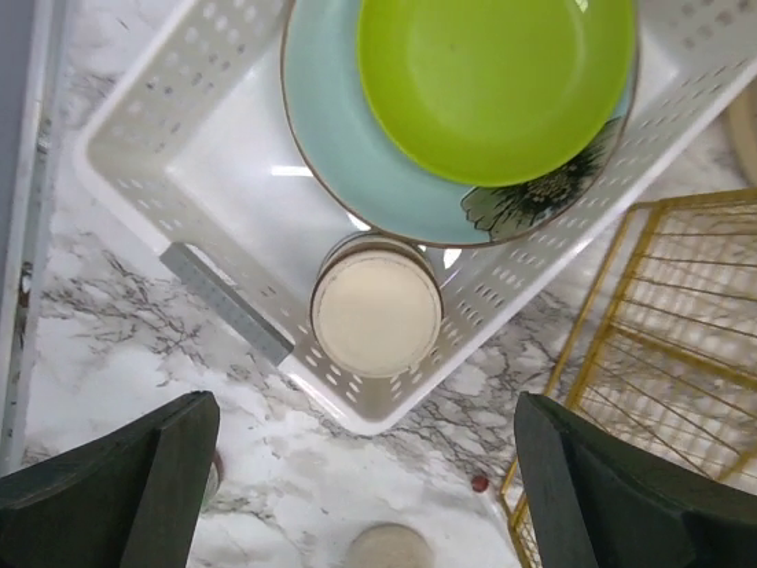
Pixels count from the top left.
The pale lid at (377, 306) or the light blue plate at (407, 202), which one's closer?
It's the pale lid.

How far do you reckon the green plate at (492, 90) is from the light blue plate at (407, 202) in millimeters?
Close to 80 mm.

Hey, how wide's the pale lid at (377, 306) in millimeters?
It measures about 64 mm.

